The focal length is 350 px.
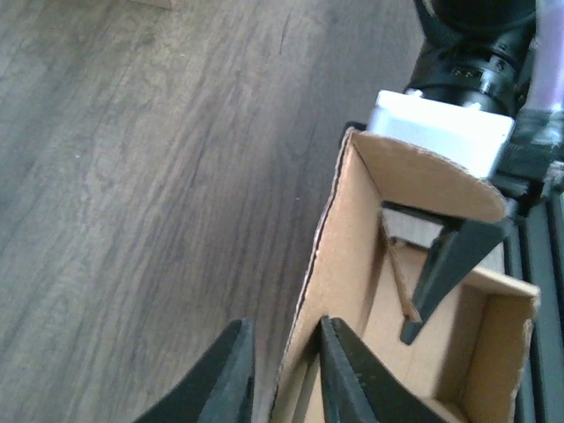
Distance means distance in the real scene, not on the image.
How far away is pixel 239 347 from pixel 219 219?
0.25 metres

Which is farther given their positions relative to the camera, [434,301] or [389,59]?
[389,59]

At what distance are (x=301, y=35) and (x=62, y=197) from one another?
12.45 inches

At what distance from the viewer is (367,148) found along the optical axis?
0.313 ft

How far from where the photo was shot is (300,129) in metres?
0.36

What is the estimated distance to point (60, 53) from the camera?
0.38 m

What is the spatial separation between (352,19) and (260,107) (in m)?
0.18

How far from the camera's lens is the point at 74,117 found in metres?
0.35

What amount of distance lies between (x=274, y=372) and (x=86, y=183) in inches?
9.53

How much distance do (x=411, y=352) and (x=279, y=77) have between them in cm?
30.5

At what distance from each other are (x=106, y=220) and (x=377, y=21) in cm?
39.0

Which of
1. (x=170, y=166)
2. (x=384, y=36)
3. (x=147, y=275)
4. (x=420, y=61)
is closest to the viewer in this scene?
(x=420, y=61)

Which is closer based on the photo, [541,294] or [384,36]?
[541,294]

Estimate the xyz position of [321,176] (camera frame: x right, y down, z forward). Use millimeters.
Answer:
(35, -37, 341)

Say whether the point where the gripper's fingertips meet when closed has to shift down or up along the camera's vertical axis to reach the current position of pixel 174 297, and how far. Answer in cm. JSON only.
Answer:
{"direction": "down", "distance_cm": 3.5}

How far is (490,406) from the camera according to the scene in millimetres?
225

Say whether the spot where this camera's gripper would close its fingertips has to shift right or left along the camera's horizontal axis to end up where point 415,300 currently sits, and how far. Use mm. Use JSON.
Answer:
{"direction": "right", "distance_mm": 65}

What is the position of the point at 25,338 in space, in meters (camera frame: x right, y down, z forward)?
(-0.206, 0.099, 0.271)

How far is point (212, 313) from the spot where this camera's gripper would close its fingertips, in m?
0.21

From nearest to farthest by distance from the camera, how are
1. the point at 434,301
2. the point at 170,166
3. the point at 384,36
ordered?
the point at 434,301, the point at 170,166, the point at 384,36

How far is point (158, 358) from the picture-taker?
27.1cm

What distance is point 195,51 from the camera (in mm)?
393

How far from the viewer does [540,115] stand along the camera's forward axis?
10.5 cm

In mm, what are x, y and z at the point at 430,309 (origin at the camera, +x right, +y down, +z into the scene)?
(72, 47, 171)

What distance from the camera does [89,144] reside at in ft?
1.11

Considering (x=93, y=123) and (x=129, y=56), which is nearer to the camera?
(x=93, y=123)

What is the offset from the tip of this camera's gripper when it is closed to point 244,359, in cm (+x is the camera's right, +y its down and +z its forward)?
(-0.9, -0.5, -2.5)
